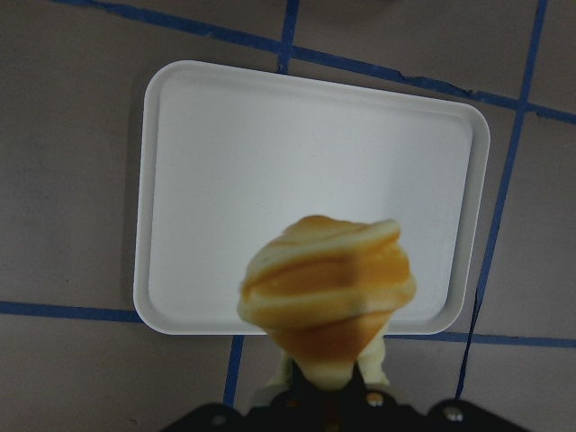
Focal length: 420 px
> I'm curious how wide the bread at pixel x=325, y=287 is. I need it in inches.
1.8 inches.
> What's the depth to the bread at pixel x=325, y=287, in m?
0.119 metres.
